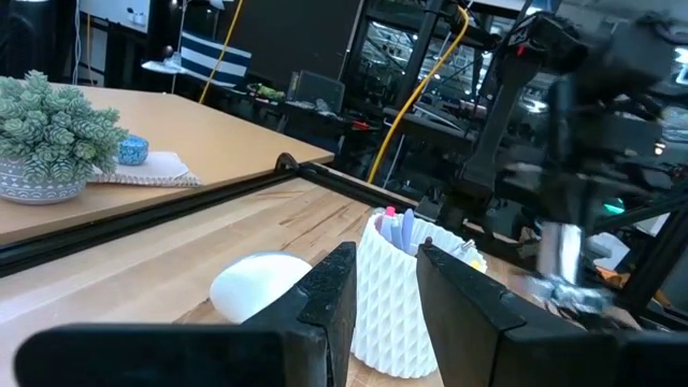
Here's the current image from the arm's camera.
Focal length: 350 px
the depth at the surface at (633, 38)? No need to be exact.
The camera sees the surface at (633, 38) at a depth of 34 cm.
Camera-to-surface at (32, 246) range? No need to be exact.
Measured from the camera, the surface at (32, 246) is 33 cm away.
camera-to-surface at (232, 105) minus camera-to-surface at (66, 102)? No need to be exact.
Behind the surface at (66, 102), at a greater camera distance, sits the surface at (232, 105), by 193 cm.
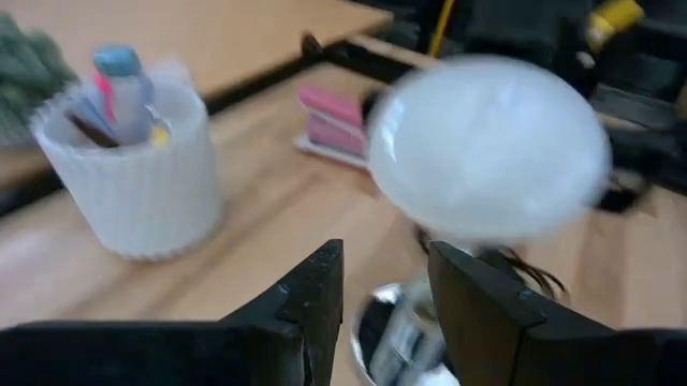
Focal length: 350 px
the depth at the surface at (437, 164)? No need to be exact.
The camera sees the surface at (437, 164) at a depth of 15 cm.
Camera-to-surface at (348, 188) range? No need to be exact.
Measured from the camera, the surface at (348, 188) is 40 cm away.
camera-to-surface at (204, 24) minus camera-to-surface at (160, 60)? No need to be exact.
Behind the surface at (160, 60), at a greater camera distance, sits the surface at (204, 24), by 15 cm.
